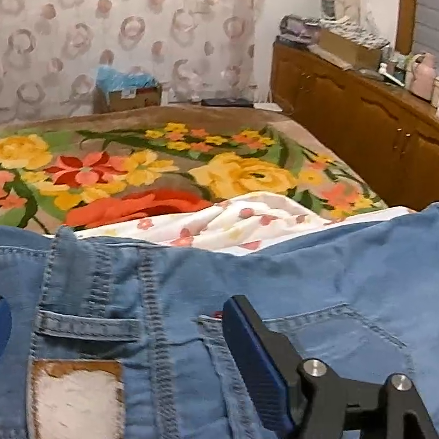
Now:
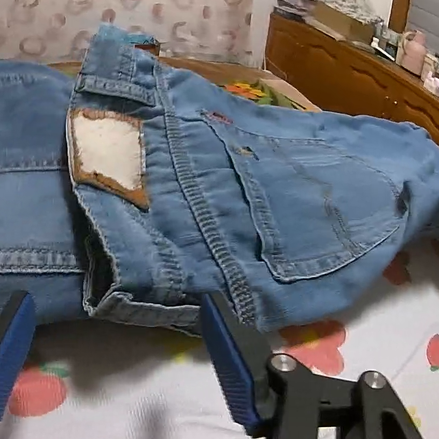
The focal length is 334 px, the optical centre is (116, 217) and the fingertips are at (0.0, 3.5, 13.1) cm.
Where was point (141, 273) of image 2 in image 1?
out of view
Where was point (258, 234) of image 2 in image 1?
out of view
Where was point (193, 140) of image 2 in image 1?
[185, 383]
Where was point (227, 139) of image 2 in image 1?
[225, 373]
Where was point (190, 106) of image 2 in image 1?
[186, 310]
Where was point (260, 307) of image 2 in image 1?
out of view
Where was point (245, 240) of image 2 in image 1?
out of view
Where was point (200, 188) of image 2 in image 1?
out of view
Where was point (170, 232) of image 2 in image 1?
out of view
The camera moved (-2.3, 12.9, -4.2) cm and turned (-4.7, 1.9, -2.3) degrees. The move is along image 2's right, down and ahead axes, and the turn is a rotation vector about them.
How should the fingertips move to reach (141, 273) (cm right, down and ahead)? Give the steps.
Match in image 1: out of view, so can't triangulate
Depth: about 13.2 cm
Right of the camera = (x - centre x) * depth / focal length = (141 - 116) * 13.2 / 334 = 1.0 cm
Down from the camera = (y - centre y) * depth / focal length = (273 - 217) * 13.2 / 334 = 2.2 cm
Offset = (right, down, depth) - fingertips = (1.0, 2.2, 13.2) - (0.0, 3.5, 13.1) = (1.0, -1.3, 0.1) cm
Between the fingers? maybe
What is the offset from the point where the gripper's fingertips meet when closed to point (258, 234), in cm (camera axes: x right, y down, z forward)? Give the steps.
Match in image 1: out of view, so can't triangulate
Depth: about 17.5 cm
Right of the camera: about 8.0 cm
Down from the camera: about 1.0 cm
Offset = (right, down, depth) - fingertips = (8.0, 1.0, 17.5) - (0.0, 3.5, 13.1) = (8.0, -2.5, 4.4) cm
Between the fingers? no
